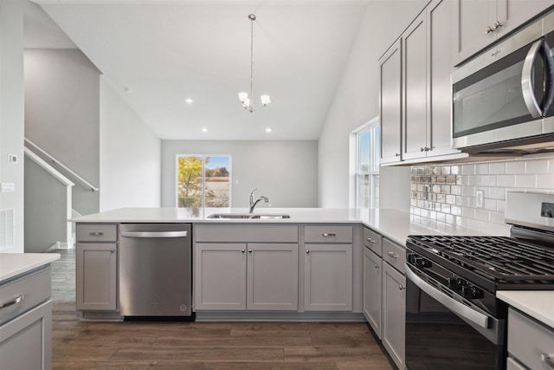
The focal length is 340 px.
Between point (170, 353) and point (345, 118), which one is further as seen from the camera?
point (345, 118)

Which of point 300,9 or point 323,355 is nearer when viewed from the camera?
point 323,355

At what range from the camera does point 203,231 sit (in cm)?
277

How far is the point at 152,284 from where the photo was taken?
108 inches

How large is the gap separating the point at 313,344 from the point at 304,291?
43 centimetres

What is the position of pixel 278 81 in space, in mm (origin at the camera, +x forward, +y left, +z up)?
(6496, -25, 1989)

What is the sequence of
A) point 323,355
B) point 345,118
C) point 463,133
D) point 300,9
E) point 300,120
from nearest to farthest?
point 463,133, point 323,355, point 300,9, point 345,118, point 300,120

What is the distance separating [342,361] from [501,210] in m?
1.35

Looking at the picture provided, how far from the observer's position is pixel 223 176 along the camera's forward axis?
9.85 meters

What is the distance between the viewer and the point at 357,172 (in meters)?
5.29

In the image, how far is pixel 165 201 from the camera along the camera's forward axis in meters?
9.76

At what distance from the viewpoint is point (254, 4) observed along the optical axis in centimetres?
468

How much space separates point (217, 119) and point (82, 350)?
643cm

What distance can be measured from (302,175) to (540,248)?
8.41 metres

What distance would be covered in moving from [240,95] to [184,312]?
3.34m

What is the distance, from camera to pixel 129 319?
283 centimetres

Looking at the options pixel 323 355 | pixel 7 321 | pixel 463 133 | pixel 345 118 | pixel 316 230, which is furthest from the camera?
pixel 345 118

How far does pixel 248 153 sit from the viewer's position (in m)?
9.77

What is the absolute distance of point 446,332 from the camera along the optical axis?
51.6 inches

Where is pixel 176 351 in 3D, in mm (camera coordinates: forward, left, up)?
(2348, 704, -1160)

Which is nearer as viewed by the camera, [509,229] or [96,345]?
[509,229]

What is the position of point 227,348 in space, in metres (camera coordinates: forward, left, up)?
(2.38, 0.35, -1.16)

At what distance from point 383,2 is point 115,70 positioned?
15.8ft
